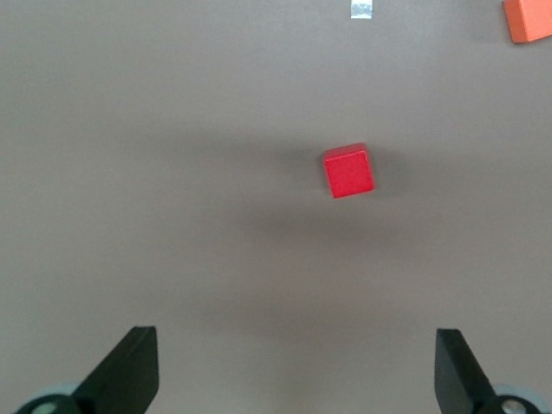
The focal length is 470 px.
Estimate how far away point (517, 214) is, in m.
0.592
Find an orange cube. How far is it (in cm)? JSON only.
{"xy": [539, 12], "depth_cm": 49.3}
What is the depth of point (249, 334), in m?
0.638
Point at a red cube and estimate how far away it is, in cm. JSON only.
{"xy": [347, 172], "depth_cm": 53.6}
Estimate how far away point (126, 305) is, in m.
0.632
